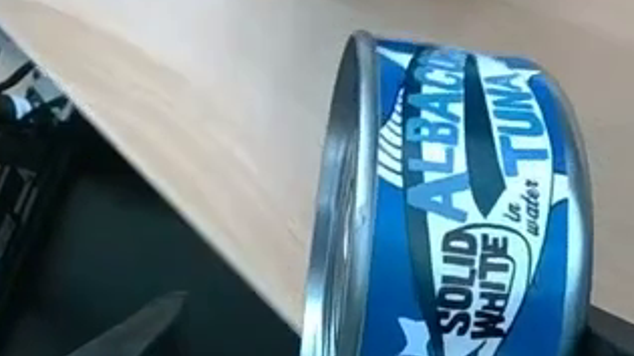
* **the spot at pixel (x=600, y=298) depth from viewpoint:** 141 mm
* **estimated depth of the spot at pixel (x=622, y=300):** 139 mm
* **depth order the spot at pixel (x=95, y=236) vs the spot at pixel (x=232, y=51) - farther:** the spot at pixel (x=95, y=236)
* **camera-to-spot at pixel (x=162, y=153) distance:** 245 mm
